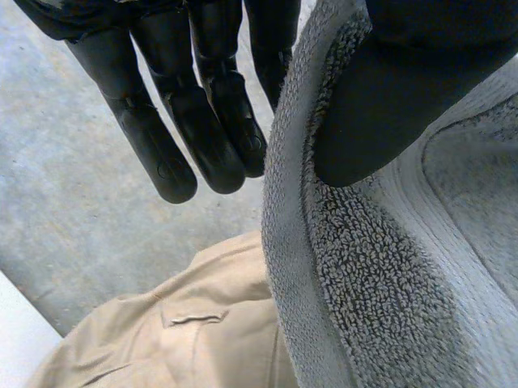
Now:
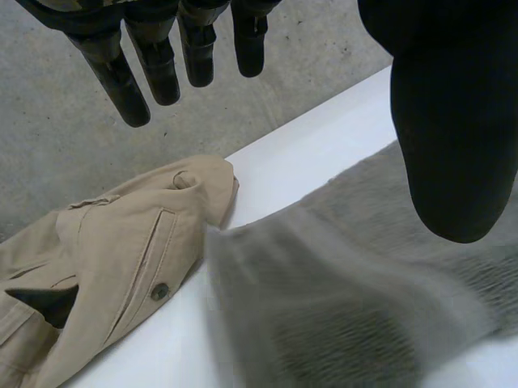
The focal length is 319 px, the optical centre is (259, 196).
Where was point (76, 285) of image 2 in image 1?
out of view
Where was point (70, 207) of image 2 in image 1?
[172, 322]
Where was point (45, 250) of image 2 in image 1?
[109, 342]
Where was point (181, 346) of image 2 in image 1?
out of view
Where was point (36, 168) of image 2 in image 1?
[93, 250]
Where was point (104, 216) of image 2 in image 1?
[220, 338]
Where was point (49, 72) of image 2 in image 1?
[108, 155]
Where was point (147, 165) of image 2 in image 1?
[201, 237]
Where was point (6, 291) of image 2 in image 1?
out of view
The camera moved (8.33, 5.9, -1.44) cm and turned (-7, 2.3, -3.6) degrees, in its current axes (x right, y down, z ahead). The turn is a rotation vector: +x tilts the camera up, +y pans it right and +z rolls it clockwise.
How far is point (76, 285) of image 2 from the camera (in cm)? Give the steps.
In image 1: out of view, so can't triangulate
Estimated depth ~ 30.1 cm
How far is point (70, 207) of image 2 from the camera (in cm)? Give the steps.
In image 1: (172, 322)
Lens distortion: small
Without the rotation = (172, 322) rotated by (7, -2.3, 3.6) degrees = (155, 274)
Shift in x = 155 - 70 = 85 px
Pixels from centre = 155 - 259 = -104 px
Depth = (focal length * move right - pixels from centre * move ahead) / shift = (319 * 8.33 - (-104) * (-1.44)) / 85 = (2657.27 - 149.76) / 85 = 2507.51 / 85 = 29.5 cm
